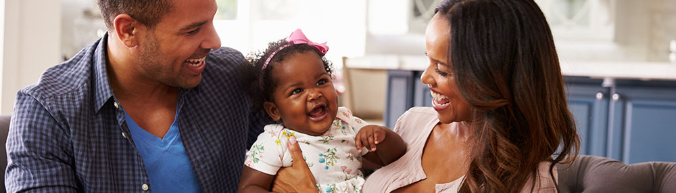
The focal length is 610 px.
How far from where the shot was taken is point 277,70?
5.17 ft

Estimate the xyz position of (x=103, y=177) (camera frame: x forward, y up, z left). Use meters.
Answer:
(1.54, -0.21, 0.60)

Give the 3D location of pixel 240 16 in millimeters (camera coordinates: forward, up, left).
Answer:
(5656, 742, 909)

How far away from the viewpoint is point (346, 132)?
5.35ft

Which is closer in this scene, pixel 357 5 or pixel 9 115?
pixel 9 115

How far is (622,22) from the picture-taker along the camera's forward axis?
473 centimetres

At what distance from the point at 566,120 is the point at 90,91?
1.17m

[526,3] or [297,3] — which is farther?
[297,3]

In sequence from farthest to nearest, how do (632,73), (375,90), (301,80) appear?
(375,90) → (632,73) → (301,80)

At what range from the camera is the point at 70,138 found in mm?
1501

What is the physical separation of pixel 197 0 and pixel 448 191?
0.79 metres

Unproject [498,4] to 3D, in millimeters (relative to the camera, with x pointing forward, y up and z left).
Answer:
(1267, 192, -334)

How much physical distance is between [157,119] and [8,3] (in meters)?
1.19

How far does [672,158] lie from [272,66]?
2425 mm

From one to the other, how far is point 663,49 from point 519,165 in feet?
13.5

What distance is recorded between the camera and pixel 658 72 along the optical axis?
3.01 m

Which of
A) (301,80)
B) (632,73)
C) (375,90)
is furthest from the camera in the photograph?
(375,90)

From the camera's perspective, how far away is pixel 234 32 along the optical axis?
18.5 feet

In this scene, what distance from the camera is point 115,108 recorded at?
1.61 meters

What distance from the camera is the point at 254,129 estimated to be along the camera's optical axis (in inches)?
75.8

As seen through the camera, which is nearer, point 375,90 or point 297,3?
point 375,90

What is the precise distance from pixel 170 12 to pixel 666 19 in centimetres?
434

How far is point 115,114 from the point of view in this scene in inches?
63.4
